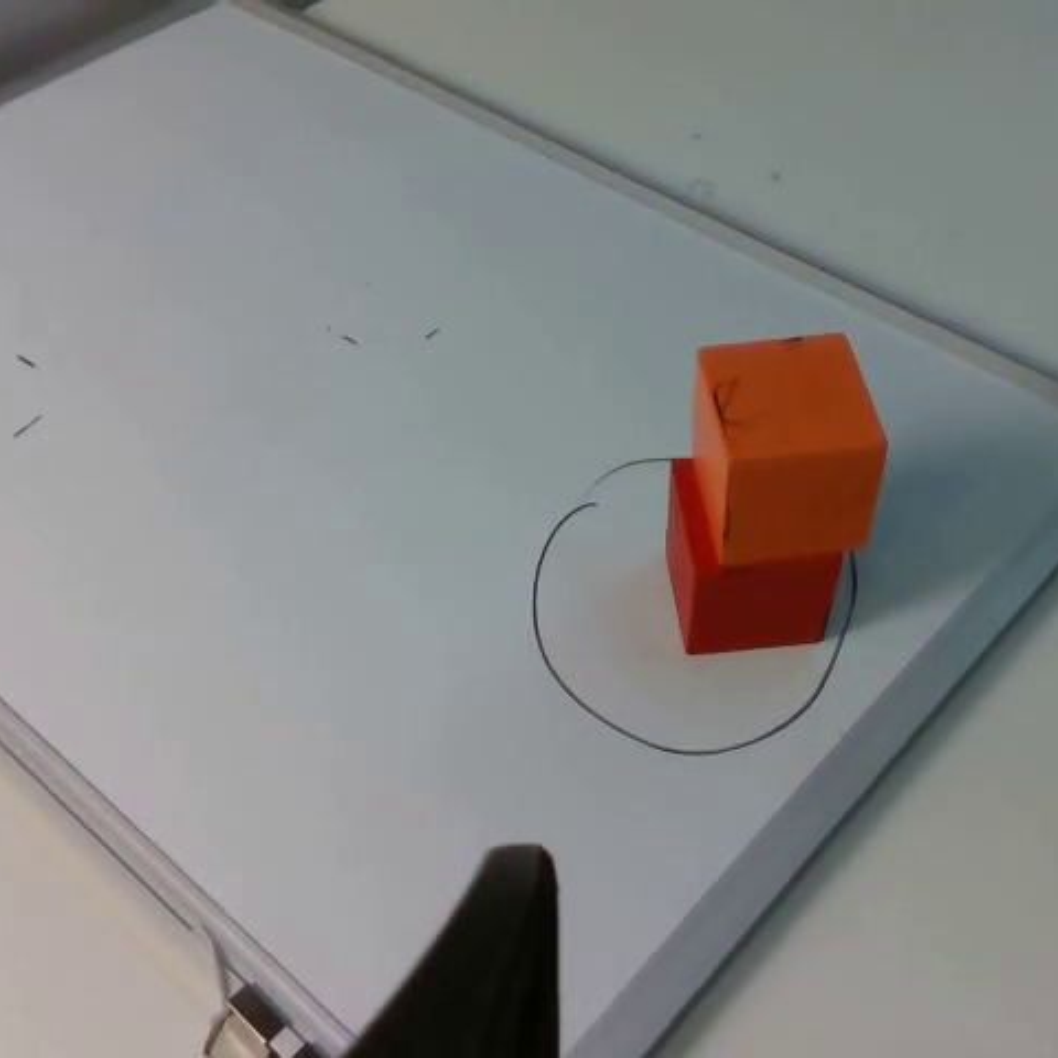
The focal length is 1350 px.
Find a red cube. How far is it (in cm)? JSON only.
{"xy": [768, 605], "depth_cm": 46.6}
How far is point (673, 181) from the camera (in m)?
0.685
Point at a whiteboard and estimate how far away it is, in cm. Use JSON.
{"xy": [283, 347], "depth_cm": 59.1}
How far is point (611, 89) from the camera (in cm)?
74.2
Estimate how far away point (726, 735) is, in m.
0.459
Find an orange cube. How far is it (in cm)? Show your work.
Location: (785, 430)
Edge pixels: (777, 341), (802, 553)
Size in pixels = √((802 - 777)² + (553 - 341)²) = 213 px
Actual size ≈ 7.0 cm
Depth = focal length · actual size / size in pixels = 1350 · 7.0 / 213 = 44.4 cm
